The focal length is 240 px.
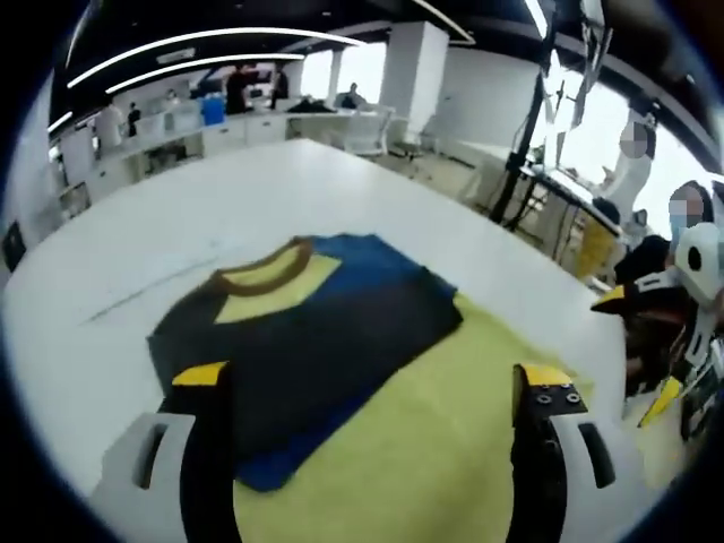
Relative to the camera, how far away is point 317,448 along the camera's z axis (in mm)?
133

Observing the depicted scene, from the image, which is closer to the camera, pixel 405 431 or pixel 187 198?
pixel 405 431

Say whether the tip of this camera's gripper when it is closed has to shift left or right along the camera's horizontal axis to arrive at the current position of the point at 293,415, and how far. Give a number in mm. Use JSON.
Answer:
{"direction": "left", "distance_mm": 56}

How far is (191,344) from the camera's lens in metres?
0.17

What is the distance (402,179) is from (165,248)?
1.781 feet

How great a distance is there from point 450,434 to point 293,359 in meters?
0.15

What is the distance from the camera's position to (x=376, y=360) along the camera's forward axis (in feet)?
0.65

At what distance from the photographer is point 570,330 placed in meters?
0.25

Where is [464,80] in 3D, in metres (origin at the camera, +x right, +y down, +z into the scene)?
(1.785, -3.583, 3.311)

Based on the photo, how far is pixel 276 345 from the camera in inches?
7.68

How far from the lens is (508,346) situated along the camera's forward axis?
224 mm

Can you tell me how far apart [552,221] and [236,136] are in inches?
115.36

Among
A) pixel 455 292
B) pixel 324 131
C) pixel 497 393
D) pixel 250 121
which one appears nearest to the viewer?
pixel 497 393

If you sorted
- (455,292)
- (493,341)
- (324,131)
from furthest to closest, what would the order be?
(324,131)
(455,292)
(493,341)

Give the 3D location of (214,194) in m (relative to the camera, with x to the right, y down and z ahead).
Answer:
(-0.330, -0.156, 0.413)

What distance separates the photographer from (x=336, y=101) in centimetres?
351.3

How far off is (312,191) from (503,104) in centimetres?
458.7

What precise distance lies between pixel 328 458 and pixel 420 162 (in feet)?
13.95

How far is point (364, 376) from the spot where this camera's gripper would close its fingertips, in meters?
0.07

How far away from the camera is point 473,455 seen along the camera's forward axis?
0.445 ft

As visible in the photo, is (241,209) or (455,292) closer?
(455,292)

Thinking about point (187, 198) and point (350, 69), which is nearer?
point (187, 198)

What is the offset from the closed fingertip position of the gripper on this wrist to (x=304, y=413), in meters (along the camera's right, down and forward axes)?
(-0.047, 0.059, 0.028)

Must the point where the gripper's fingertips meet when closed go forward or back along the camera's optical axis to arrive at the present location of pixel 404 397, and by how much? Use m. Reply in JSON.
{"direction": "forward", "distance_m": 0.051}

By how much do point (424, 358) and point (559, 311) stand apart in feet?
0.81

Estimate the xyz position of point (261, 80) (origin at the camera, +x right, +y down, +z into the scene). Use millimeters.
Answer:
(-2260, -3874, 3465)

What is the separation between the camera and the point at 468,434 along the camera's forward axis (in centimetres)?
15.0
